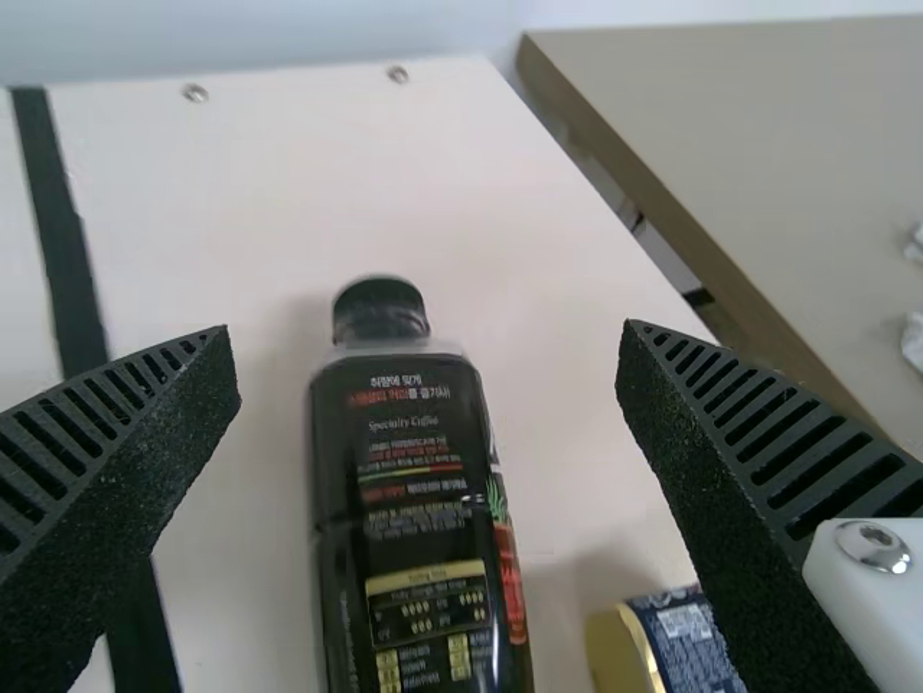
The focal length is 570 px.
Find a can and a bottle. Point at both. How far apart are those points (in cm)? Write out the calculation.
Can: pixel (671, 643), depth: about 18.4 cm
Bottle: pixel (403, 477), depth: about 17.1 cm
Difference in the image plane: about 10.4 cm
Depth difference = 18.4 - 17.1 = 1.3 cm
Distance = sqrt(difference in the image plane^2 + depth difference^2) = sqrt(10.4^2 + 1.3^2) = 10.5 cm
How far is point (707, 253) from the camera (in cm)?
36.5
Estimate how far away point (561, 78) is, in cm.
45.2
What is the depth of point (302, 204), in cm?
31.7
